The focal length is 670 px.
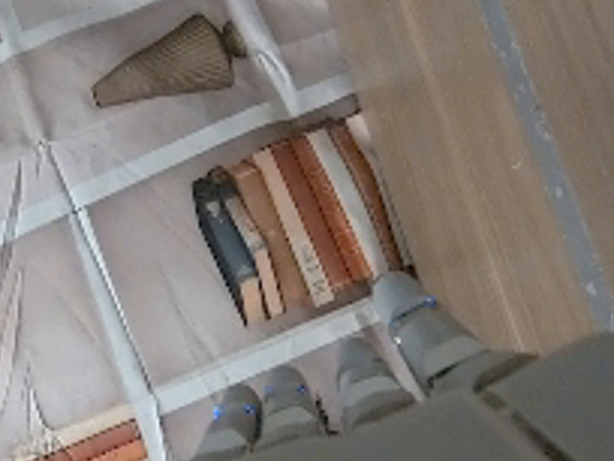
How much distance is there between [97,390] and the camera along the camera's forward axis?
1.624ft

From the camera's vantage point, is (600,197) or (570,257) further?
(570,257)

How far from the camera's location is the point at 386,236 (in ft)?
1.76

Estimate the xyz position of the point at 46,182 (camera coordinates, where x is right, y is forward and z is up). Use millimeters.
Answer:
(-222, 537, 37)

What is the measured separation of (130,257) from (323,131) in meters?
0.18

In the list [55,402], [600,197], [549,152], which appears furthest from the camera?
[55,402]

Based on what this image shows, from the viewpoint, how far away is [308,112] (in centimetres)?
56.7

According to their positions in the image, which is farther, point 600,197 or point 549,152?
point 549,152

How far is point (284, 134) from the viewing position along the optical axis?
55.6cm

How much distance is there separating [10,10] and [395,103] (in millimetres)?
359

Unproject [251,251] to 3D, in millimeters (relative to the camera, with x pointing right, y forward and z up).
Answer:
(-47, 523, -16)

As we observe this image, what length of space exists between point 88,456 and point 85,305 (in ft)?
0.35

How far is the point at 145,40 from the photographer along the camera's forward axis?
22.71 inches

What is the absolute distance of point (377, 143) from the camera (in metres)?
0.55

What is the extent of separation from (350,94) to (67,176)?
0.796 feet

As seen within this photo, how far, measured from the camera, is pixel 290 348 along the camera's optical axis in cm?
50.5

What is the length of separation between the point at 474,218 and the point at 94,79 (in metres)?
0.34

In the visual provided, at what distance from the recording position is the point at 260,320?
0.51 meters

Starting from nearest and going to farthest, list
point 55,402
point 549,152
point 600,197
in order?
1. point 600,197
2. point 549,152
3. point 55,402

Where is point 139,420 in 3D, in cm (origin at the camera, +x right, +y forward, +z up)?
(-12.9, 49.0, -13.4)

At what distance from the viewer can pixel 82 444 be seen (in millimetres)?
485

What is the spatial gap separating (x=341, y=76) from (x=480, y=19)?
0.26m
